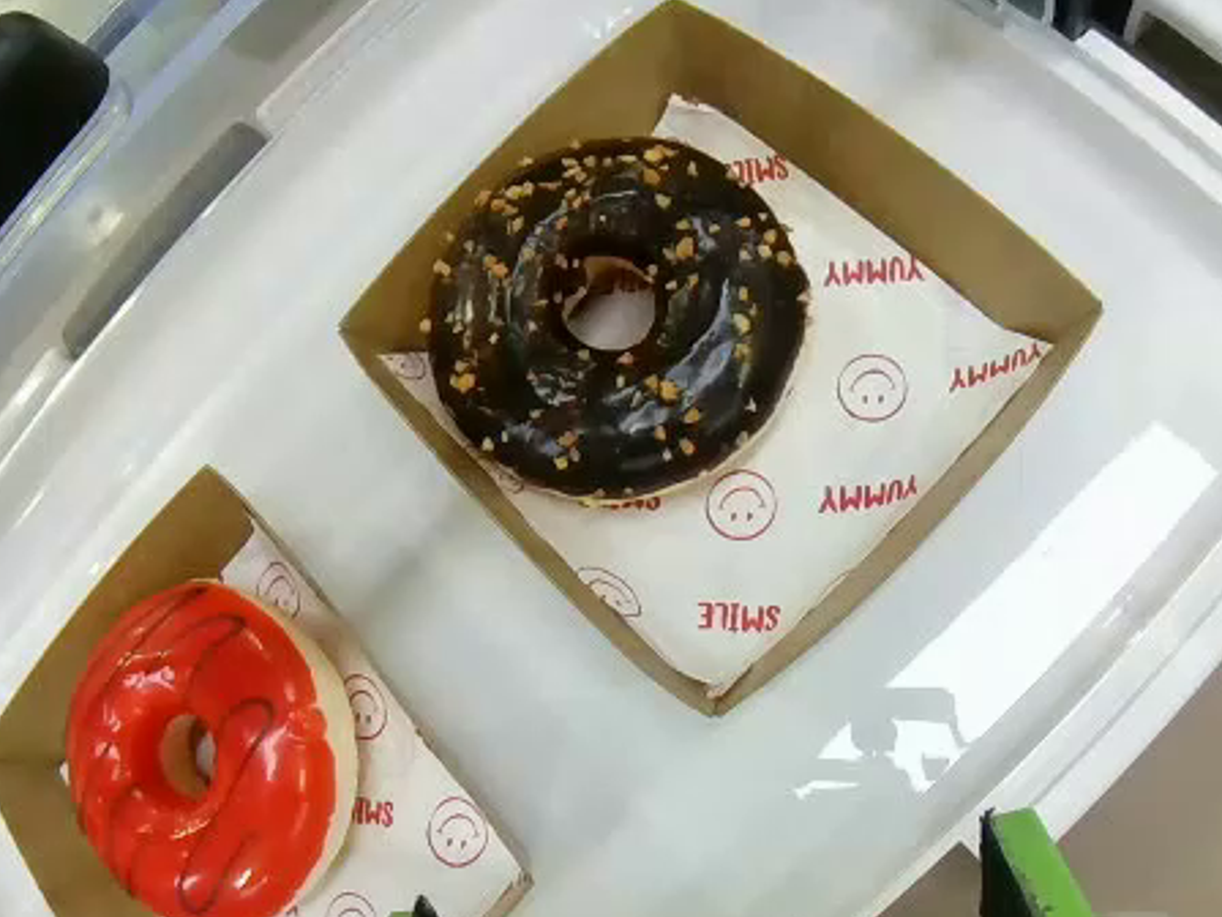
Query: Compared with the chocolate donut at 606,214, does the red-iced donut at 219,855 have more room between it and the photo's bottom edge?
Result: no
Query: After the chocolate donut at 606,214 and the red-iced donut at 219,855 trade places, the red-iced donut at 219,855 ends up on which side of where it started in the image, left or right?
Result: right
Query: Is this statement true or false: the chocolate donut at 606,214 is not to the left of the red-iced donut at 219,855?
Result: true
